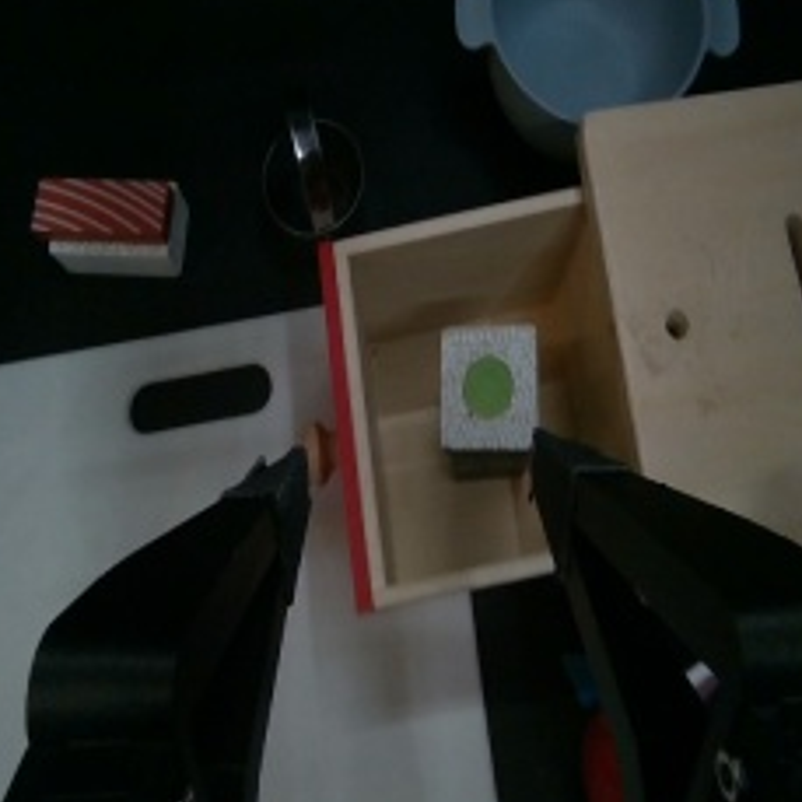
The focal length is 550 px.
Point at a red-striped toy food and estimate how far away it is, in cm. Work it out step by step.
Pixel: (110, 218)
Edges: (33, 227), (187, 227)
Size in pixels = 187 - 33 = 154 px
True size ~ 8.0 cm
Depth = focal length * true size / size in pixels = 550 * 8.0 / 154 = 28.6 cm
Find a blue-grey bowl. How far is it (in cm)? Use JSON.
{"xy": [600, 29], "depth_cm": 34.5}
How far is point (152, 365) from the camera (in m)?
0.305
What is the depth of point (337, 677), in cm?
27.7
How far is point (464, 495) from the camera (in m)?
0.294
